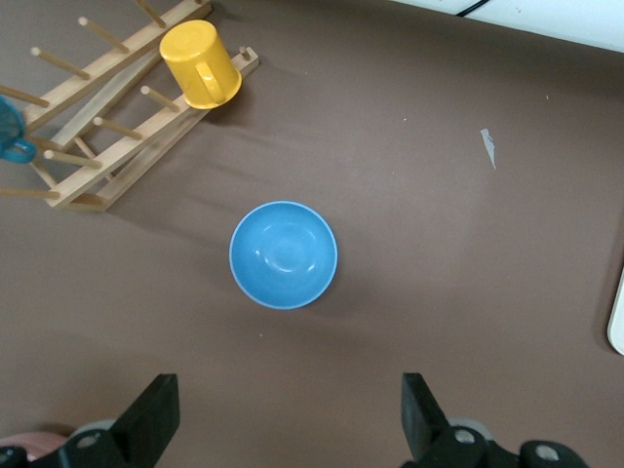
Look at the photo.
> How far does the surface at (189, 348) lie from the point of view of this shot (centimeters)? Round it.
~54 cm
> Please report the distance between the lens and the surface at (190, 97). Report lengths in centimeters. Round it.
~44 cm
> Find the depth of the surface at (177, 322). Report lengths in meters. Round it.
~0.54 m
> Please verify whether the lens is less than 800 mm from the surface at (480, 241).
yes
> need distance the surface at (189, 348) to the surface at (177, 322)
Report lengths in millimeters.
~41 mm
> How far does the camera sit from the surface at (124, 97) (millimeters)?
~527 mm
